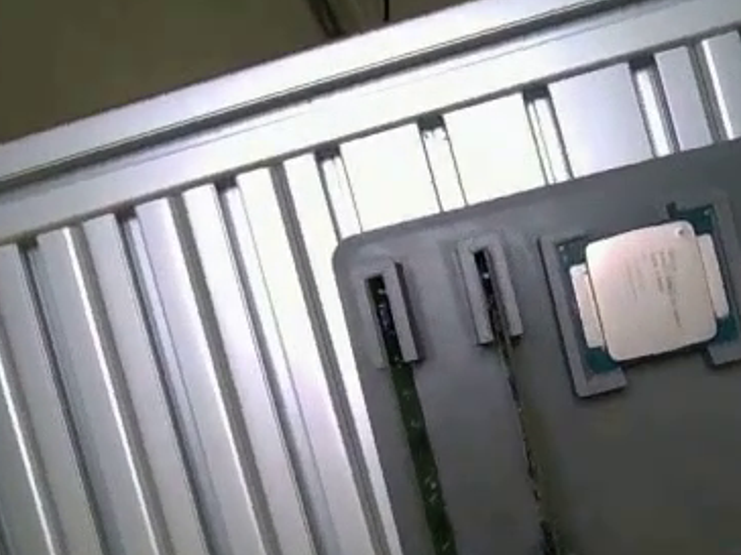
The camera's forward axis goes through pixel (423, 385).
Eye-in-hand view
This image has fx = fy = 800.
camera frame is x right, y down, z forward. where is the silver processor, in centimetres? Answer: 7.7, -3.3, 26.6
